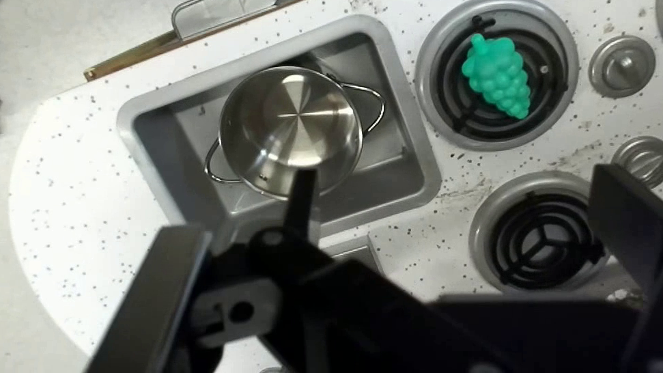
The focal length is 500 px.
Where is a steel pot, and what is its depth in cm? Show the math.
Position in the image: (289, 124)
Endpoints: (222, 112), (359, 156)
Apparent size = √((359 - 222)² + (156 - 112)²) = 144 px
True size ≈ 12.9 cm
Depth = focal length × true size / apparent size = 500 × 12.9 / 144 = 44.8 cm
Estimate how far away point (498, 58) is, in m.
0.35
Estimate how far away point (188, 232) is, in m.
0.11
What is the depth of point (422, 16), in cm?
40.3
